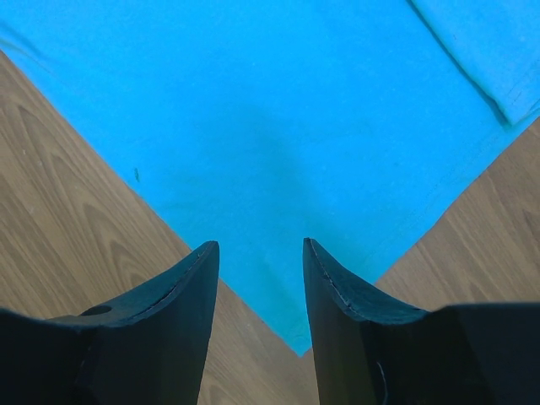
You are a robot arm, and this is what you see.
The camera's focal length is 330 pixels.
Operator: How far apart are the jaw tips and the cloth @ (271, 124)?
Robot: approx. 4.8 in
